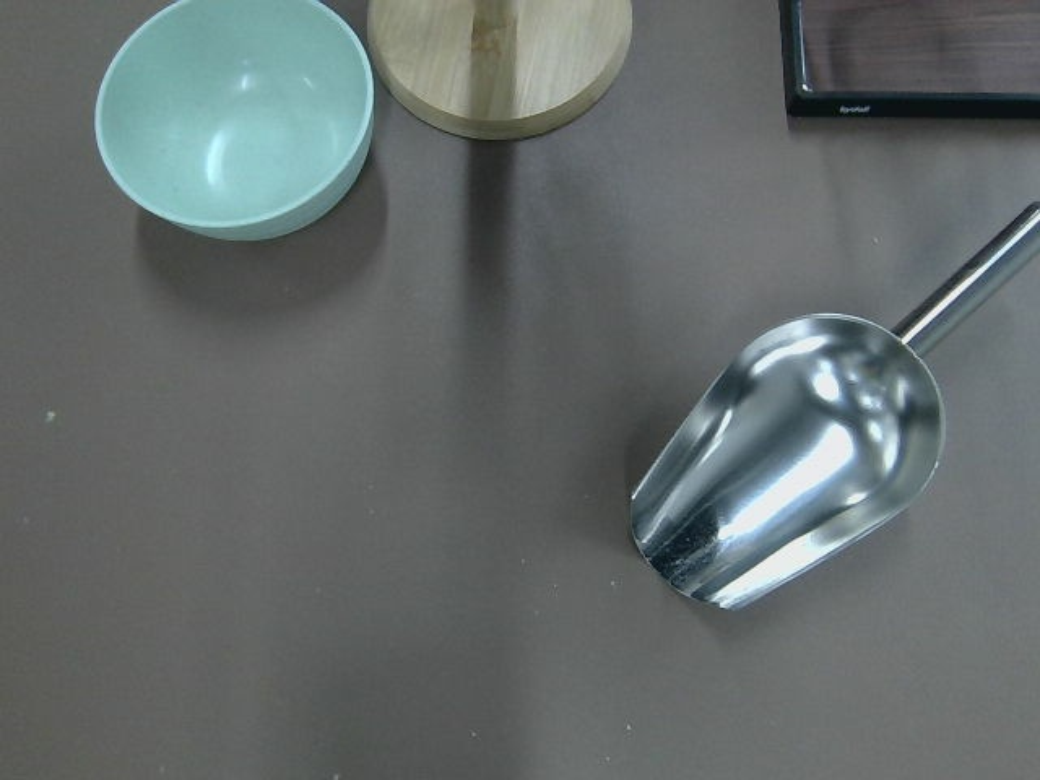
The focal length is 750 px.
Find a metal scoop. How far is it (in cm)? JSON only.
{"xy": [814, 439], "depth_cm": 35.1}
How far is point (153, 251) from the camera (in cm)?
40.5
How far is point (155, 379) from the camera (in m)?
0.39
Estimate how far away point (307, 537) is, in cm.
36.6
